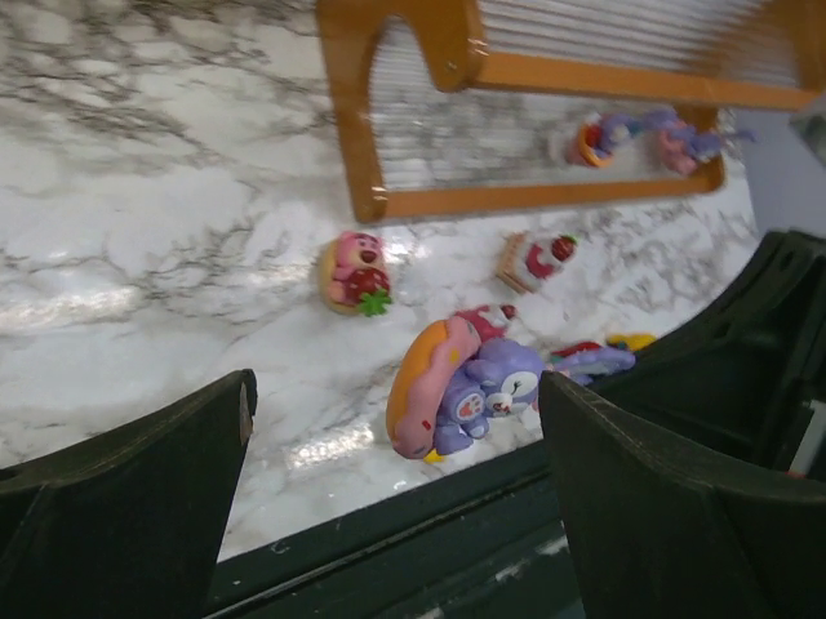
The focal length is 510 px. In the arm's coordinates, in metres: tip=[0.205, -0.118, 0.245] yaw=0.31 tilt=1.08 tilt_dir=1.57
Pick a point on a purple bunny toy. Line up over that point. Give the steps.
Purple bunny toy: pixel (497, 383)
Where the gripper would land: (241, 380)
Error right in the picture ~ 0.057 m
Error up in the picture ~ -0.002 m
Picture right, in the arm's axes = (cos(yaw), sin(yaw)) = (cos(0.31), sin(0.31)) = (0.952, 0.305)
Picture up, in the arm's axes = (-sin(yaw), cos(yaw)) = (-0.305, 0.952)
Move = error right * picture right + error up * picture up = 0.057 * (0.952, 0.305) + (-0.002) * (-0.305, 0.952) = (0.055, 0.015) m
Target = tip + move = (0.205, -0.118) + (0.055, 0.015) = (0.260, -0.103) m
Distance to move = sqrt(0.055**2 + 0.015**2) = 0.057 m
Lined up already (within 0.02 m)? 0.057 >= 0.02, so no
